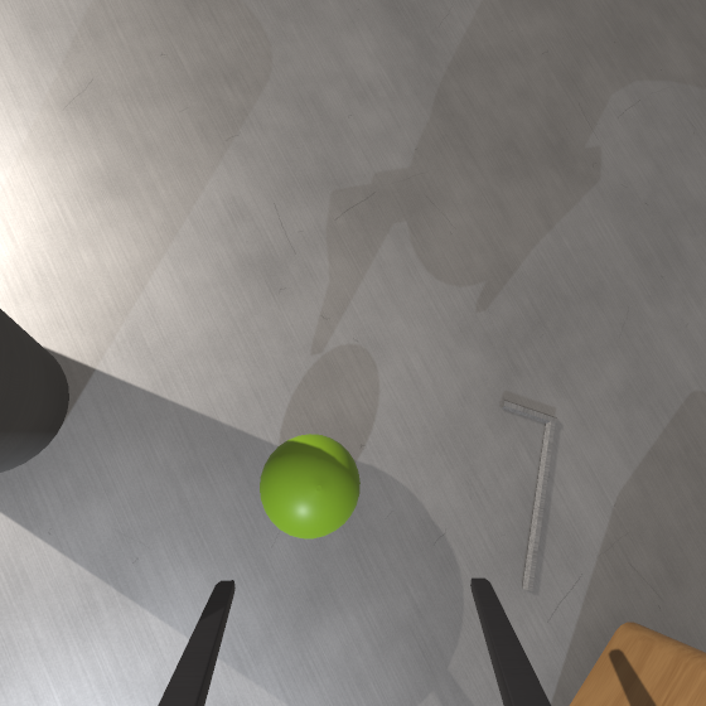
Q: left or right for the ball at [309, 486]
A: left
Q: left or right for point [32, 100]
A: left
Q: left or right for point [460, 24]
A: right
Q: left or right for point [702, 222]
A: right
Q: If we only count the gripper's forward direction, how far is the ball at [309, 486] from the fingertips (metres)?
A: 0.035
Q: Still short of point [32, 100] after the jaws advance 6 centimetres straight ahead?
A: Yep
